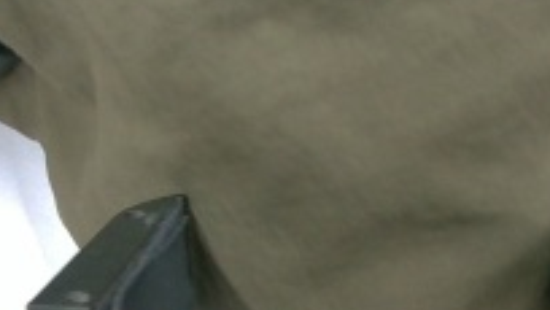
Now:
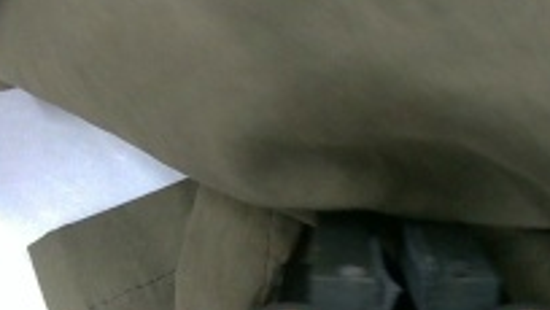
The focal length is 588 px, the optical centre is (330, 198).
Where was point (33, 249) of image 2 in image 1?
hidden
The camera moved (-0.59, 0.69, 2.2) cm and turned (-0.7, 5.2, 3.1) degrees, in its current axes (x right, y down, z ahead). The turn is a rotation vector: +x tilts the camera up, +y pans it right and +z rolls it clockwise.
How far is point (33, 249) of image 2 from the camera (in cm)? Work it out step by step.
Same point in image 1: hidden, so can't triangulate
Depth by eye: about 12.5 cm
